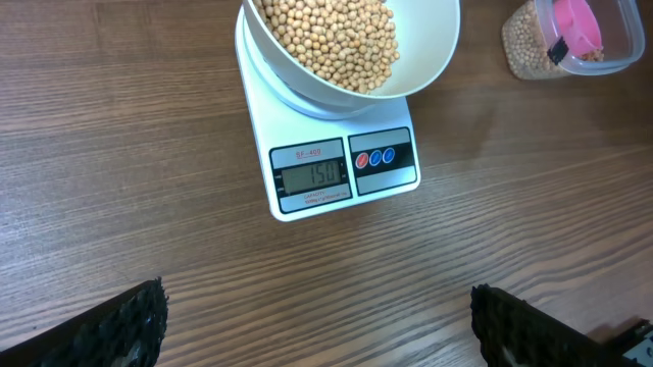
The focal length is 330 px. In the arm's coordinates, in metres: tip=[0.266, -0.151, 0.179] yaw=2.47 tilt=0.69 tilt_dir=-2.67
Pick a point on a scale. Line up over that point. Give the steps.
Scale: pixel (339, 152)
Spot straight below the gripper: (249, 259)
Gap right in the image ≈ 0.071 m
Gap up in the image ≈ 0.094 m
Image right, in the arm's axes = (cos(yaw), sin(yaw)) = (cos(2.47), sin(2.47)) = (-0.783, 0.622)
Image up, in the arm's axes = (-sin(yaw), cos(yaw)) = (-0.622, -0.783)
Move = gap right * image right + gap up * image up = 0.071 * (-0.783, 0.622) + 0.094 * (-0.622, -0.783) = (-0.114, -0.029) m
Target = tip + move = (0.266, -0.151) + (-0.114, -0.029) = (0.152, -0.180) m
Distance to move = sqrt((-0.114)^2 + (-0.029)^2) = 0.118 m
Lined up before moving (within 0.02 m)? 0.118 >= 0.02, so no
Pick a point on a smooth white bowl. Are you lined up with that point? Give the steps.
Smooth white bowl: pixel (427, 18)
Spot straight below the gripper: (249, 259)
Gap right in the image ≈ 0.127 m
Gap up in the image ≈ 0.200 m
Image right, in the arm's axes = (cos(yaw), sin(yaw)) = (cos(2.47), sin(2.47)) = (-0.783, 0.622)
Image up, in the arm's axes = (-sin(yaw), cos(yaw)) = (-0.622, -0.783)
Move = gap right * image right + gap up * image up = 0.127 * (-0.783, 0.622) + 0.200 * (-0.622, -0.783) = (-0.224, -0.078) m
Target = tip + move = (0.266, -0.151) + (-0.224, -0.078) = (0.042, -0.229) m
Distance to move = sqrt((-0.224)^2 + (-0.078)^2) = 0.237 m
Lined up (within 0.02 m)? 0.237 >= 0.02, so no
